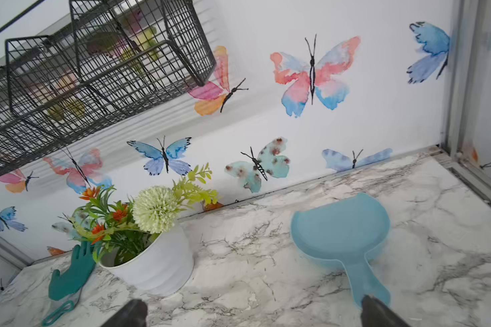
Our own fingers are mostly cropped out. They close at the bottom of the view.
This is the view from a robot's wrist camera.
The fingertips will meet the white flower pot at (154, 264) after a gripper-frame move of 141 mm left, 162 mm down and 188 mm forward.
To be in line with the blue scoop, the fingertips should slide 145 mm right.
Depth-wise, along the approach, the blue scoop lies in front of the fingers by 226 mm.
